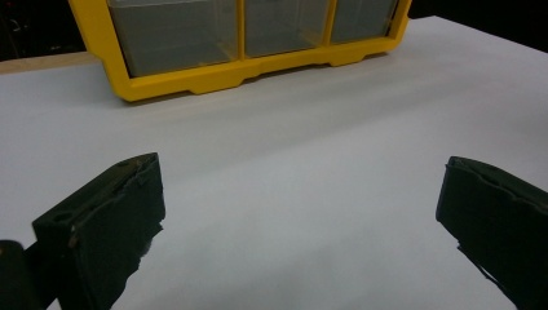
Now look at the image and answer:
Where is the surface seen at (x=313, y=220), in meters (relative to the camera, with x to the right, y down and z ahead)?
(0.027, 0.045, 0.196)

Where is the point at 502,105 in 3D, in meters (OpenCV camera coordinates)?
(0.277, -0.061, 0.338)

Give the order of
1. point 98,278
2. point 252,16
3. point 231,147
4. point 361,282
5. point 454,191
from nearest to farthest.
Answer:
point 98,278 < point 454,191 < point 361,282 < point 231,147 < point 252,16

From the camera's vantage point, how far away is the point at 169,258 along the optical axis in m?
0.167

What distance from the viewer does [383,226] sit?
7.70 inches

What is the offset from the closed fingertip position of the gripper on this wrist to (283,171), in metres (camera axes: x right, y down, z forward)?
(-0.002, 0.005, 0.116)

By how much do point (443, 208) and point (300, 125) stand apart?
0.646 feet

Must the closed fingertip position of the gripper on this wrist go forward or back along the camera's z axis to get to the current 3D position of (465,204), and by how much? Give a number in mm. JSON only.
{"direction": "back", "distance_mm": 35}

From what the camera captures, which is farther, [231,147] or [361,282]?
[231,147]

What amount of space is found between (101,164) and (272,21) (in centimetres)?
22.7

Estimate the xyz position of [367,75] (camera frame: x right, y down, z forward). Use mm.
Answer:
(125, -107, 374)

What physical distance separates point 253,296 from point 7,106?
29.8 cm

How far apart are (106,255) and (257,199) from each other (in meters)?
0.145

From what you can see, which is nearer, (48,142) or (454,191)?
(454,191)

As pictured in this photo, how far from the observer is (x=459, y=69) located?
0.411 metres

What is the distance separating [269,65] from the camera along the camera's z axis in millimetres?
335

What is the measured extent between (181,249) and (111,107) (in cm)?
18.3

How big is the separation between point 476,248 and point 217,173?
0.579 ft

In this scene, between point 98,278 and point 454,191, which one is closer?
point 98,278

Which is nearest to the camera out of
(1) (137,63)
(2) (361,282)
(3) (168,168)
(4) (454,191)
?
(4) (454,191)

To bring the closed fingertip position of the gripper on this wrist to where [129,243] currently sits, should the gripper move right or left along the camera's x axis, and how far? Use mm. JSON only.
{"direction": "left", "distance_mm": 47}

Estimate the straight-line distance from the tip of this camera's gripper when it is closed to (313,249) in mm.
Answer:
85

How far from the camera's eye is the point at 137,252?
7.6 centimetres

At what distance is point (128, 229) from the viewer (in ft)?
0.236

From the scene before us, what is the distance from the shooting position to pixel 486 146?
0.898 feet

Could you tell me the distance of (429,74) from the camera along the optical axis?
392mm

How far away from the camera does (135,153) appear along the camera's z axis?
23.2 centimetres
